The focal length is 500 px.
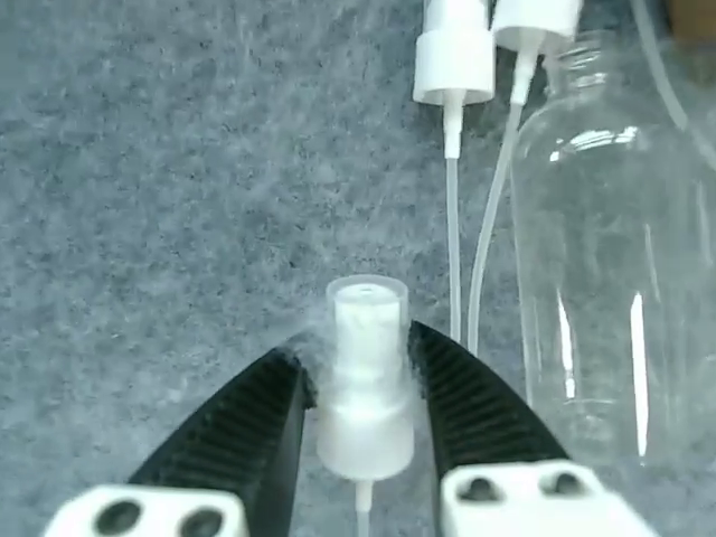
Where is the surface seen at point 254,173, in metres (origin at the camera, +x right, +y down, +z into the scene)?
(-0.033, -0.031, 0.164)

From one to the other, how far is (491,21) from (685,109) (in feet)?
0.21

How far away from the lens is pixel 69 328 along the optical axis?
17.9 centimetres

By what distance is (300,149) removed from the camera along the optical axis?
0.16 m

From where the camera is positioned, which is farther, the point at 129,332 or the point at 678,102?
the point at 129,332

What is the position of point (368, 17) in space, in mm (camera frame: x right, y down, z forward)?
(4, -76, 153)

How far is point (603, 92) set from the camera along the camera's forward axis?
0.15 m

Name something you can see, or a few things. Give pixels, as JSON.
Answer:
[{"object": "clear bottle", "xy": [615, 281]}]

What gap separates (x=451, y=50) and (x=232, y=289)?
0.329 ft

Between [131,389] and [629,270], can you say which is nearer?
[629,270]

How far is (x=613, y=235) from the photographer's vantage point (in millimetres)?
158

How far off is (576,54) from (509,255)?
0.205ft

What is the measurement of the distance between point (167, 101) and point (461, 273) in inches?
4.31

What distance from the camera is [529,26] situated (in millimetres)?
132

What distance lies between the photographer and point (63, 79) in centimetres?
16.4

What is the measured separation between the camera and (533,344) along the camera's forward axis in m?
0.17

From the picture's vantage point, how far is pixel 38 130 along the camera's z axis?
16.8 centimetres
